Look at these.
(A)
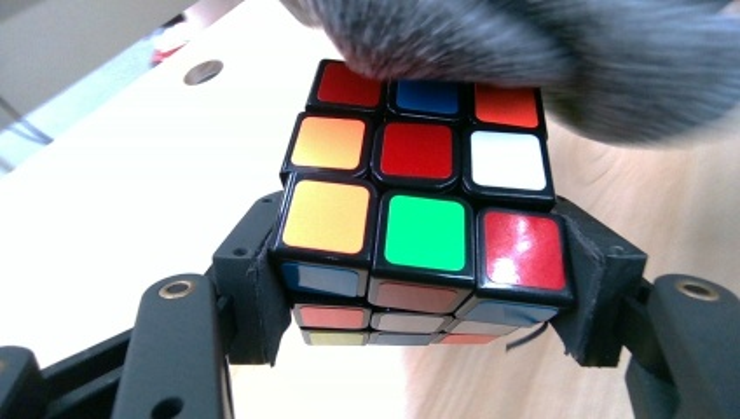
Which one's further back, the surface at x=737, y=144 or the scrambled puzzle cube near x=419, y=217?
The surface at x=737, y=144

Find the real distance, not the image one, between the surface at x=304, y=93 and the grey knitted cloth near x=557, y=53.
27.3 cm

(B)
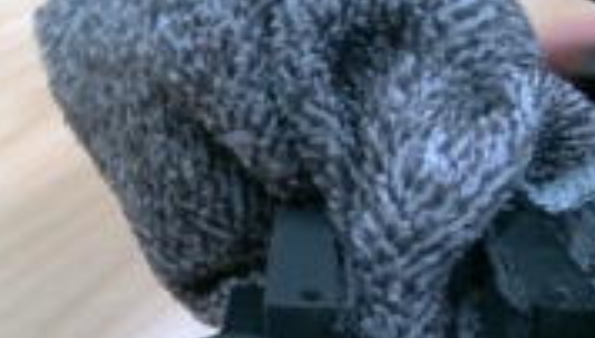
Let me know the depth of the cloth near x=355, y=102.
9.5 cm

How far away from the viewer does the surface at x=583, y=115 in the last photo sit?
10.6 cm

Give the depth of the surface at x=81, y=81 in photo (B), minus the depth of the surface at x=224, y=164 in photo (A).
-18.8 cm

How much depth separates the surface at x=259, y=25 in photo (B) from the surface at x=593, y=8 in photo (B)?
36.0 cm

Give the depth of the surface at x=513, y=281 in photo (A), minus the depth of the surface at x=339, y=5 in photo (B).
-2.0 cm

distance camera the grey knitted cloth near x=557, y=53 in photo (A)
9.8 cm

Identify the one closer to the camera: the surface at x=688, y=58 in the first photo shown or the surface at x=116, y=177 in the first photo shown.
The surface at x=688, y=58 in the first photo shown

